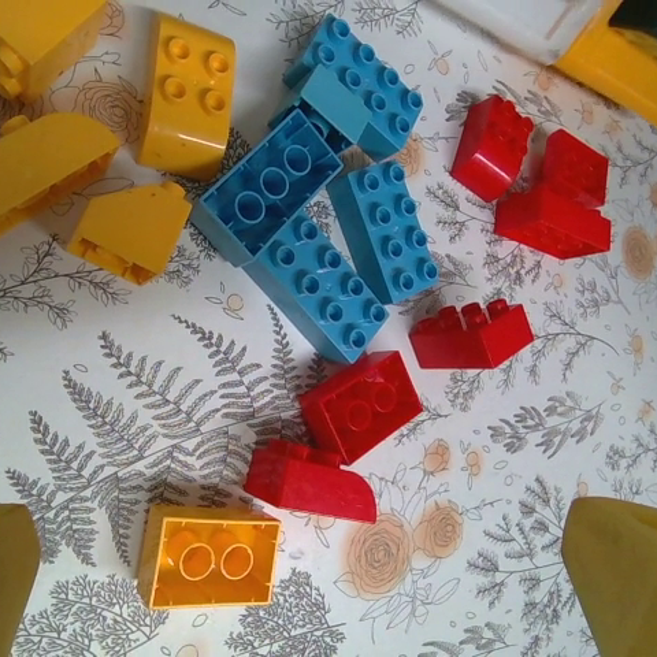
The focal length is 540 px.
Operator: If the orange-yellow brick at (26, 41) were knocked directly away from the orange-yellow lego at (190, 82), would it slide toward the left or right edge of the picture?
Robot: left
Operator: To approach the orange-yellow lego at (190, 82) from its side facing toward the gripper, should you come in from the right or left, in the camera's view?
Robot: right
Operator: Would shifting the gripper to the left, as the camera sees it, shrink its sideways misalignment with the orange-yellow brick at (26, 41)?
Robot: yes
